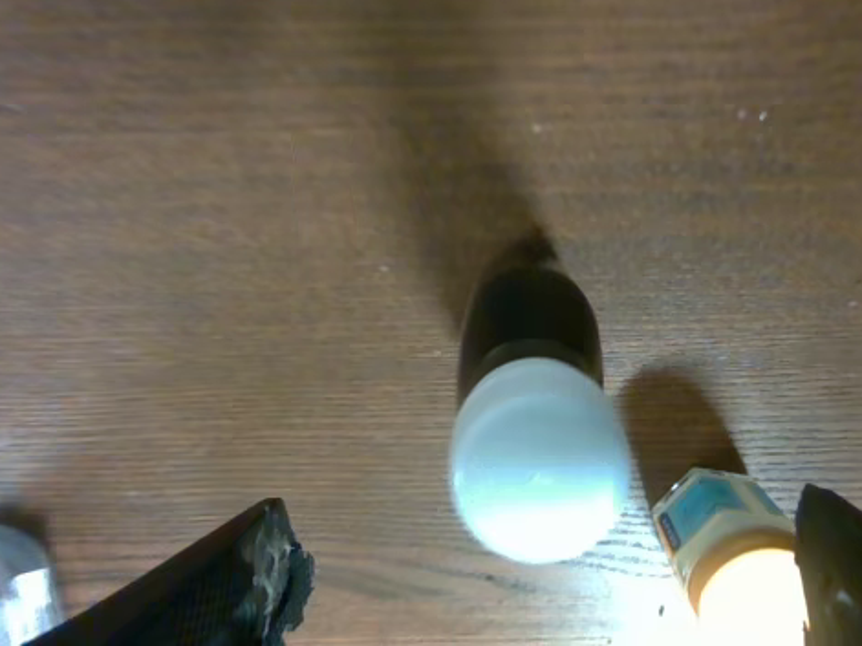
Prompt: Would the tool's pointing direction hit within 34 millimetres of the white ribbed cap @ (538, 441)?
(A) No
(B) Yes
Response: B

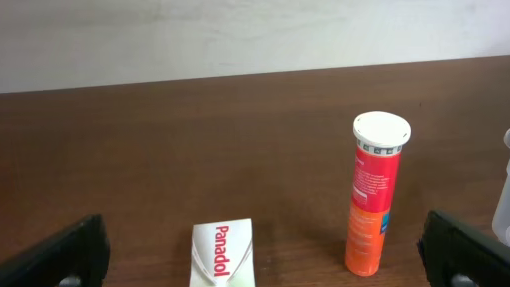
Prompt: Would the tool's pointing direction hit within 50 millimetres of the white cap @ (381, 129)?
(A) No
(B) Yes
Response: A

